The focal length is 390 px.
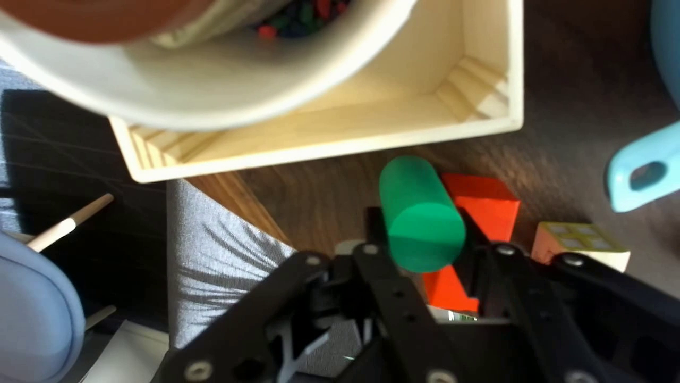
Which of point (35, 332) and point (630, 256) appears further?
point (35, 332)

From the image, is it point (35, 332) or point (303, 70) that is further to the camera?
point (35, 332)

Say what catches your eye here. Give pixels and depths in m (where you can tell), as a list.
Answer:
- cup (212, 88): 0.082 m
- blue bowl (666, 43)

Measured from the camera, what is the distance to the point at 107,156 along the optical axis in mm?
1347

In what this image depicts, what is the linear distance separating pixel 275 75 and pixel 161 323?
5.853ft

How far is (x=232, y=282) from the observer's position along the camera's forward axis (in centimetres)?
100.1

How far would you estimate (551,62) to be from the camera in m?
0.171

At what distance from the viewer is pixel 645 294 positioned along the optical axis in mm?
103

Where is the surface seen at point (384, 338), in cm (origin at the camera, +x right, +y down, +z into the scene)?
(0.9, 3.2, 8.5)

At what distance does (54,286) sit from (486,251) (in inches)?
51.93

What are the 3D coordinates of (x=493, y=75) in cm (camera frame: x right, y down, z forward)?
(4.8, -3.8, 12.5)

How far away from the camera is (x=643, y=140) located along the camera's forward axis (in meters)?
0.109

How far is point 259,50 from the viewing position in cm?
12.7

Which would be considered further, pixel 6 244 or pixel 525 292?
pixel 6 244

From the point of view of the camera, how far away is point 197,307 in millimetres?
1052

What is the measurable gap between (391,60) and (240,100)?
0.372 ft

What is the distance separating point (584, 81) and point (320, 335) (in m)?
0.157

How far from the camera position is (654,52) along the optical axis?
0.163 metres
